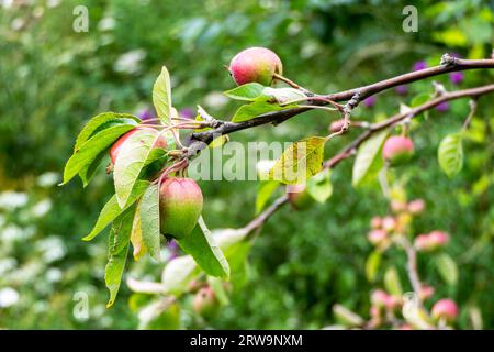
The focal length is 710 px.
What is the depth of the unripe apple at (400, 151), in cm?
88.4
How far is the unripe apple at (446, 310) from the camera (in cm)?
116.9
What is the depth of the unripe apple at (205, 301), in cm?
104.4
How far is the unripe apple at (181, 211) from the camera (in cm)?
53.3
